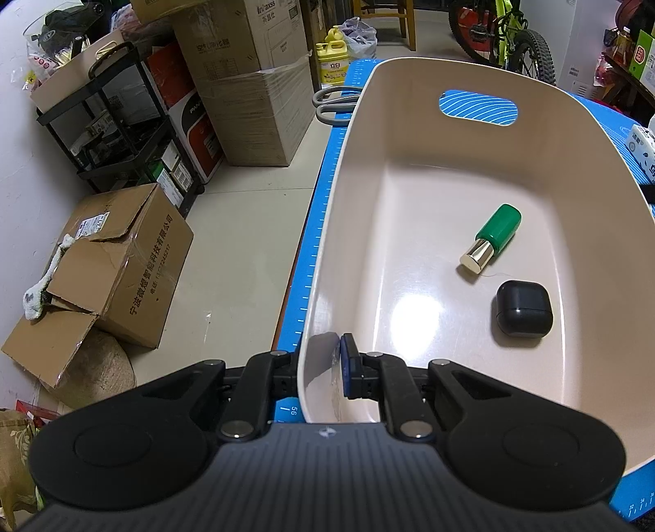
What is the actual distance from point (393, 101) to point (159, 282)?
2.346ft

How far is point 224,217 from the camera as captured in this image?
2.971 ft

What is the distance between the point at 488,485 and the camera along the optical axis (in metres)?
0.037

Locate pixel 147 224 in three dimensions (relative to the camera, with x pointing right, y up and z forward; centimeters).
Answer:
(-45.7, 10.8, 66.0)

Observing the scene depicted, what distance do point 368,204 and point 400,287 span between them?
0.070 m

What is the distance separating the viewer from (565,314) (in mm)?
197

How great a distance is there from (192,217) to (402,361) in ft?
3.186

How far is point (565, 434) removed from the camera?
0.044m

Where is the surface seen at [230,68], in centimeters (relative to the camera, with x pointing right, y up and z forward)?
(-27.7, 55.1, 68.1)

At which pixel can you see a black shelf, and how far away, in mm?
[110,135], 651 mm

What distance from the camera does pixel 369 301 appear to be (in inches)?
8.85

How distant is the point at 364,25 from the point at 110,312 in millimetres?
1750

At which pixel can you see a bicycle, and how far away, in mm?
[508,37], 682 mm

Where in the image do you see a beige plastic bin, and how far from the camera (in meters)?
(409, 135), 0.276 meters

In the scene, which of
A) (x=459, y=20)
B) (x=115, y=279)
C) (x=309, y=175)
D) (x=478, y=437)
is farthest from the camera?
(x=459, y=20)

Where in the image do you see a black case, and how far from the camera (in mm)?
(523, 308), 187 mm

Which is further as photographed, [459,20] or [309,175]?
[459,20]

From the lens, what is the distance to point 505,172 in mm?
273

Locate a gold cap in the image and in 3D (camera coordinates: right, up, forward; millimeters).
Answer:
(478,255), at (115, 10, 218)

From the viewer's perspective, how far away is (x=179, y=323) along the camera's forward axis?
0.733m

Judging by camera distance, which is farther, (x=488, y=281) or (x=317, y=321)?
(x=488, y=281)

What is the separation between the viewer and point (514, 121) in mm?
233
